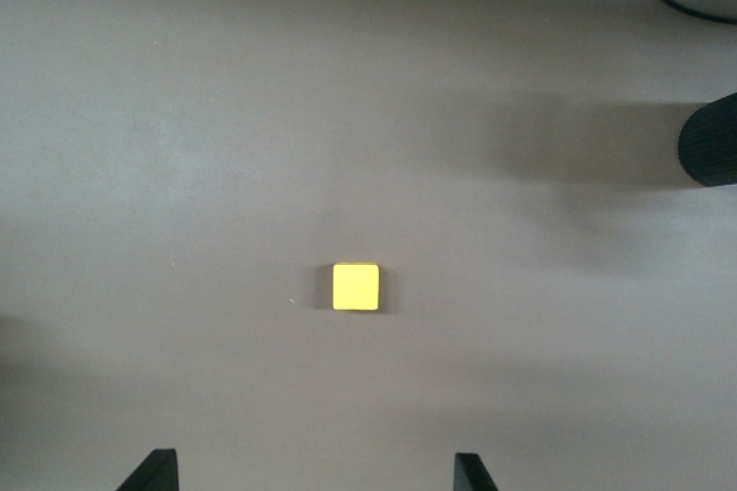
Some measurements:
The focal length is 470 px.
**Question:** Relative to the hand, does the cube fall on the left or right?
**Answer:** Looks like right.

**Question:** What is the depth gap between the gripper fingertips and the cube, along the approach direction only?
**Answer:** Roughly 359 millimetres ahead of the tips.

